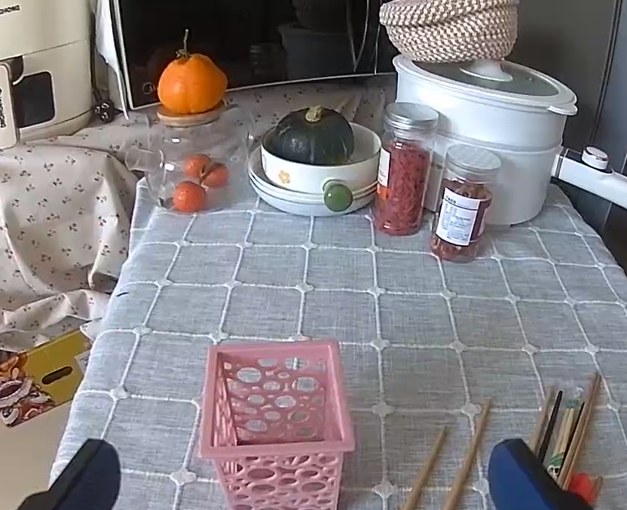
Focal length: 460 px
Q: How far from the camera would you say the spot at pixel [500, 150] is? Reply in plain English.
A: From where the picture was taken, the spot at pixel [500, 150] is about 0.474 metres away.
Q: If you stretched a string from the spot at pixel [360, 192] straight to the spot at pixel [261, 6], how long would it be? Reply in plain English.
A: The real-world distance between the spot at pixel [360, 192] and the spot at pixel [261, 6] is approximately 0.294 metres.
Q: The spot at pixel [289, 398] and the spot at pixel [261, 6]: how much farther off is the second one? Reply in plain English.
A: The spot at pixel [261, 6] is more remote from the camera than the spot at pixel [289, 398] by 0.278 metres.
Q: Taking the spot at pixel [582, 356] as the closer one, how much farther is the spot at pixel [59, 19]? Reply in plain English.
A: Relative to the spot at pixel [582, 356], the spot at pixel [59, 19] is further back by 0.128 metres.
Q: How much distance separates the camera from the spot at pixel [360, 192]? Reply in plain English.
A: Along the camera's viewing axis, the spot at pixel [360, 192] is 0.534 metres out.
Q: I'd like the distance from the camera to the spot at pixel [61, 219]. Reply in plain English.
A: The spot at pixel [61, 219] appears at a camera distance of 0.586 metres.
